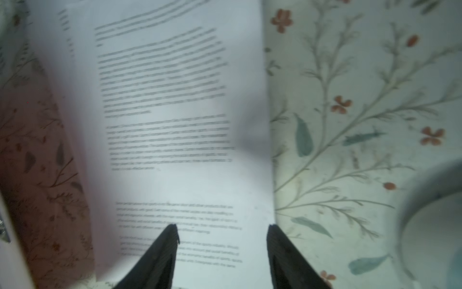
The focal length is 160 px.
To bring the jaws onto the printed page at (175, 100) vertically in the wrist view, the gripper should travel 48 mm up.
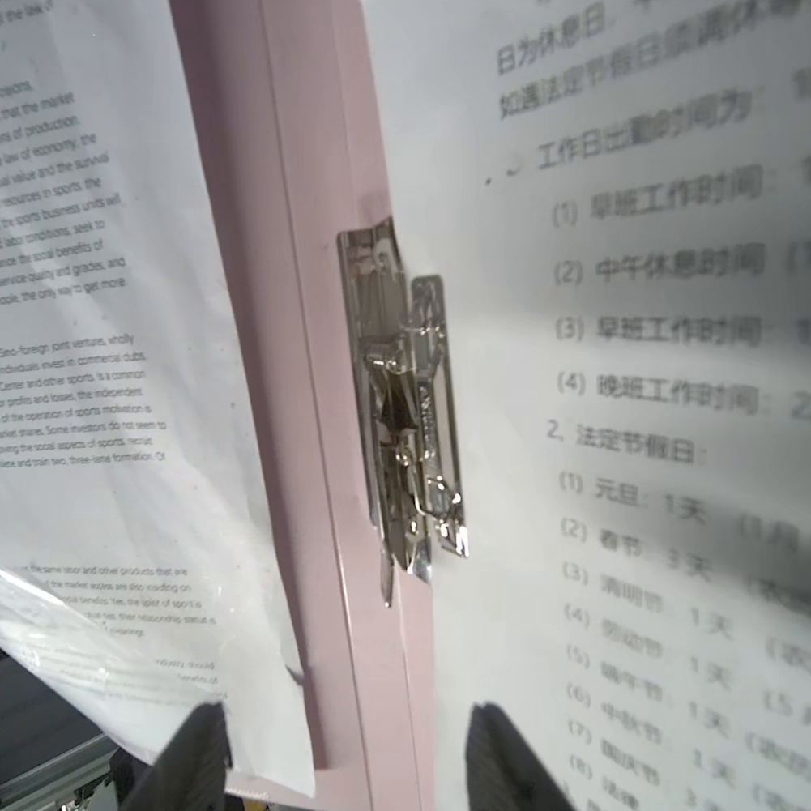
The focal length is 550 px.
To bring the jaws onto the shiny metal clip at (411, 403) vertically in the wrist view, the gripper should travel 25 mm up.
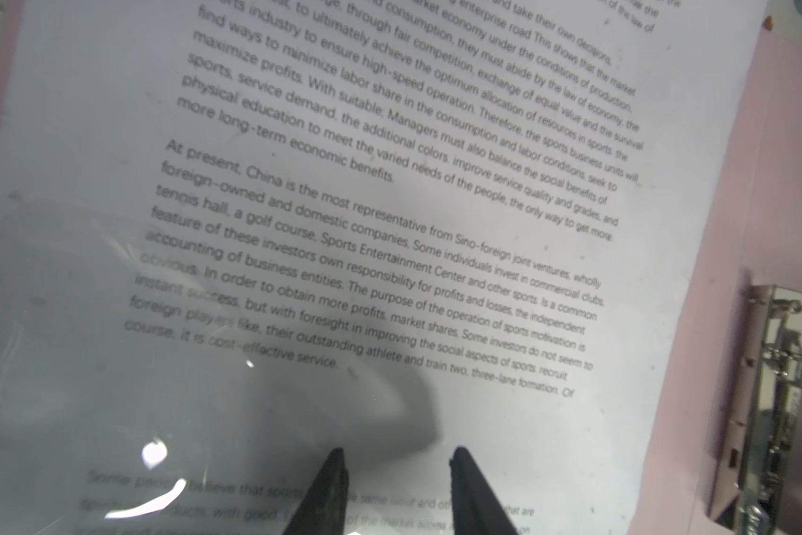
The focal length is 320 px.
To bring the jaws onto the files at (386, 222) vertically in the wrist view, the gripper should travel 60 mm up.
